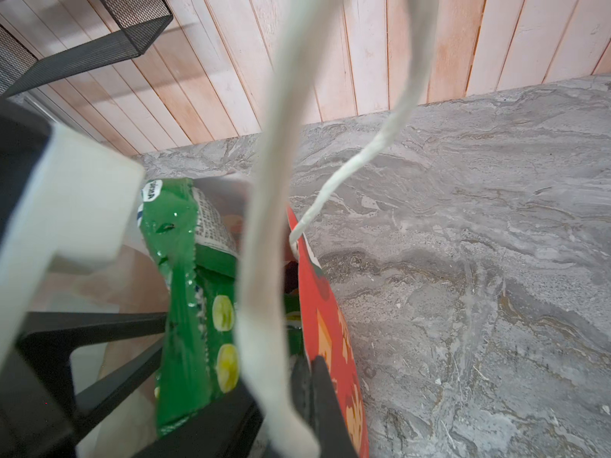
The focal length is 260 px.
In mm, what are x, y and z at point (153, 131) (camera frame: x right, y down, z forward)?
(-387, -234, 655)

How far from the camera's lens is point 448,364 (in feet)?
0.955

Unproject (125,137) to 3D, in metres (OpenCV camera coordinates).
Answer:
(-0.479, -0.228, 0.686)

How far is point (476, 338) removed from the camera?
0.968 feet

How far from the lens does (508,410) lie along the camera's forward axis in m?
0.259

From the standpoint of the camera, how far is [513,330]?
28.9 centimetres

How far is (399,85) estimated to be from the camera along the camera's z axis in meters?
0.479

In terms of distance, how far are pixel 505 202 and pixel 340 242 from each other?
0.241 meters

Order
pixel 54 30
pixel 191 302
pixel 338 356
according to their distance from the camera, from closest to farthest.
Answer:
pixel 191 302 < pixel 338 356 < pixel 54 30

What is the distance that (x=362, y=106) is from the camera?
523 mm

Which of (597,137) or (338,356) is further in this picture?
(597,137)

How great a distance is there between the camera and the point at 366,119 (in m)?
0.526

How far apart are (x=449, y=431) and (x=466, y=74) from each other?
50.8 centimetres

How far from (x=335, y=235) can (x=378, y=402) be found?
21.6 cm

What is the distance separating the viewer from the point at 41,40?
50.2 centimetres

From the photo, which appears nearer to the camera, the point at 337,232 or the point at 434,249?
the point at 434,249

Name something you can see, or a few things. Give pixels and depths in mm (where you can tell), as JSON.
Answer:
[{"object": "white cord handle", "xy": [265, 237]}, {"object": "glossy green snack", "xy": [186, 317], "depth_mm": 106}]

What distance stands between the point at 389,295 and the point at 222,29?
1.647 feet
